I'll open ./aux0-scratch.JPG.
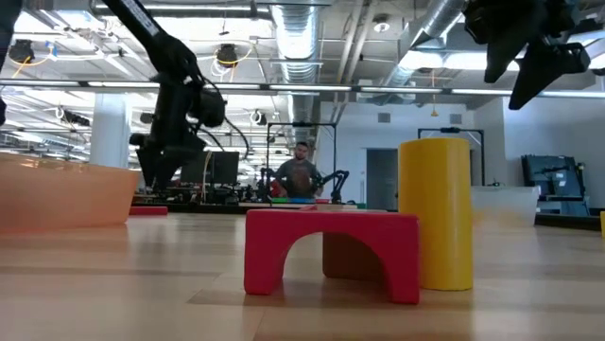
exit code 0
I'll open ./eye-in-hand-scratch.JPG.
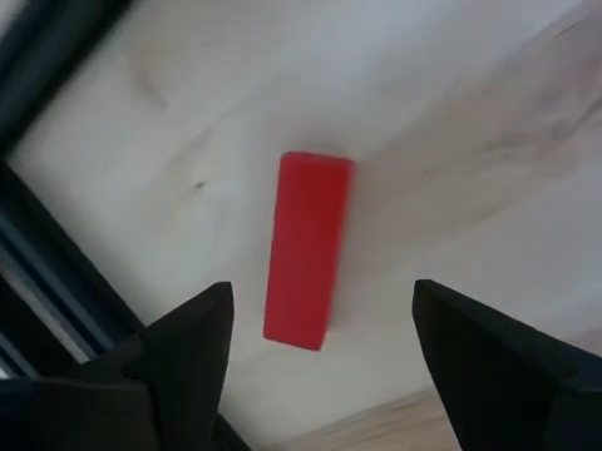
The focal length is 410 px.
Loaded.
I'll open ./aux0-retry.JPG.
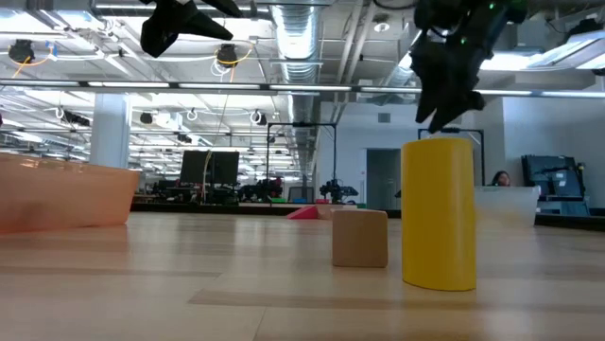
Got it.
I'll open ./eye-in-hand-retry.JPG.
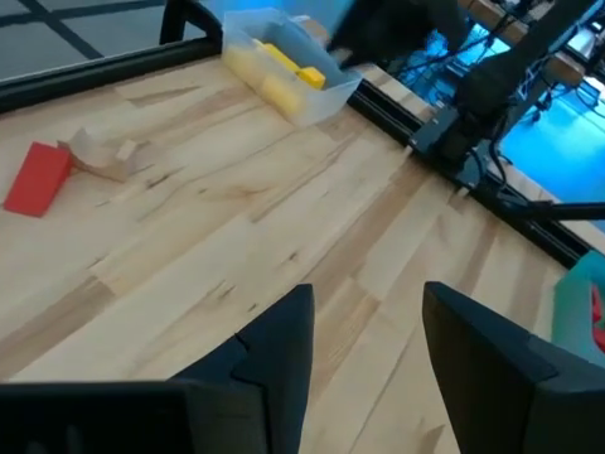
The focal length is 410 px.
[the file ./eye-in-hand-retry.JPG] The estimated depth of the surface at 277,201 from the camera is 47.4cm.
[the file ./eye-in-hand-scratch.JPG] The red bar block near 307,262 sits 15.2cm from the camera.
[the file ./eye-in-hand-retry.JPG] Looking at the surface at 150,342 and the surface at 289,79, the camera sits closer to the surface at 150,342.
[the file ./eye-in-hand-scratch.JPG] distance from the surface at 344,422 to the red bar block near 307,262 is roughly 9.0cm
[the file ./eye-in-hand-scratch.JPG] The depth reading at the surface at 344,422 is 19.1cm.
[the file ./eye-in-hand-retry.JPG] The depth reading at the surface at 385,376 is 37.7cm.
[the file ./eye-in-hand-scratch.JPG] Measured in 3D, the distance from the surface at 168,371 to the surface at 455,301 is 6.2cm.
